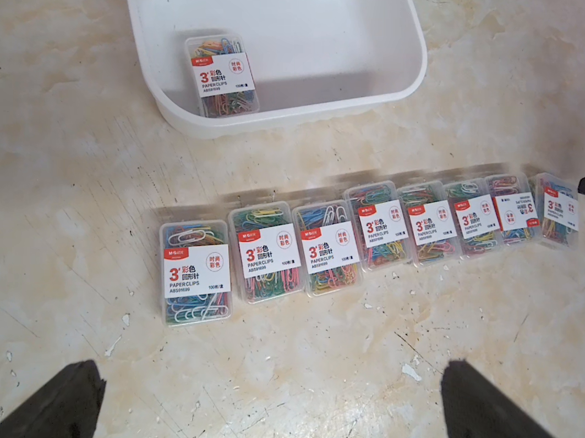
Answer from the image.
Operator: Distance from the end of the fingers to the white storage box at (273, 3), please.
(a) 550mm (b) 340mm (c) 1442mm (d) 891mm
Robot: b
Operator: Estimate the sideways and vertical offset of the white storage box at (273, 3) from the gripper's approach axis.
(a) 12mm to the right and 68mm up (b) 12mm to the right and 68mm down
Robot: a
